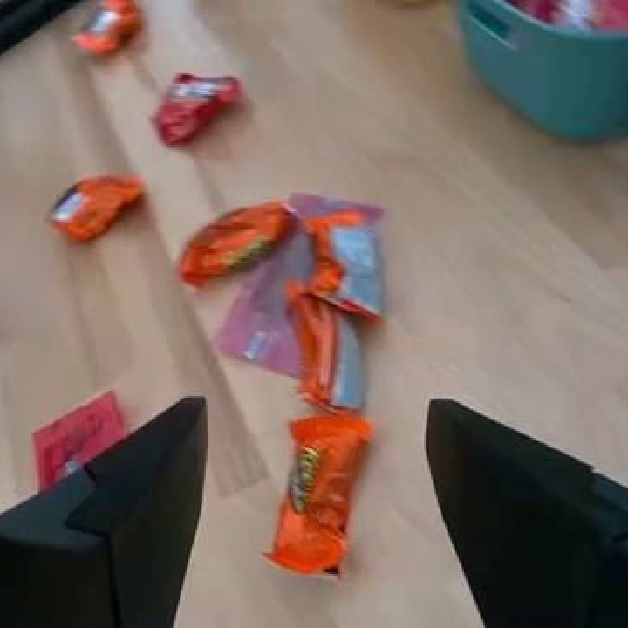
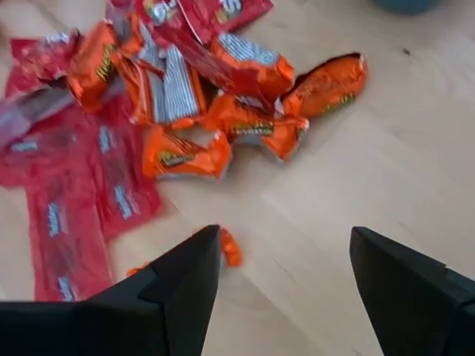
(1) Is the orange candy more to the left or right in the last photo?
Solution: right
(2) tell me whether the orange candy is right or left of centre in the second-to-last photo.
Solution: left
